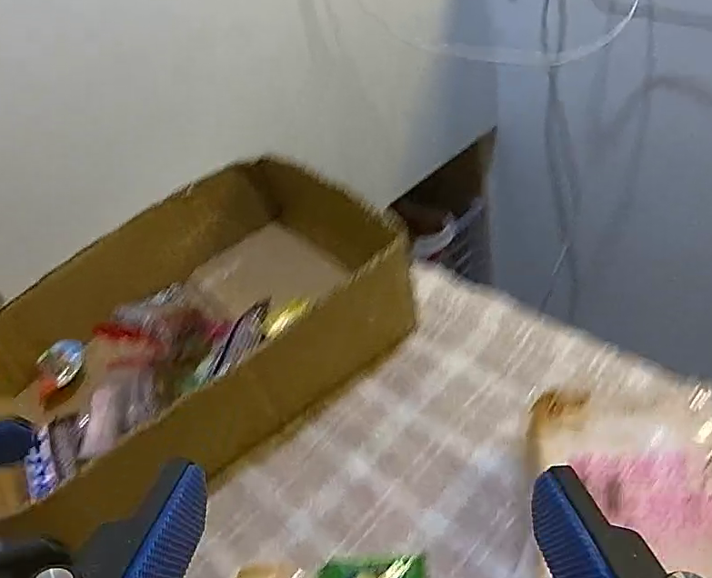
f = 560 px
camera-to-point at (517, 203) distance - 31.5 inches
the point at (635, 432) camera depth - 7.5 inches
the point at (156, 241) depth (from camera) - 14.5 inches
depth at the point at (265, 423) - 10.6 inches
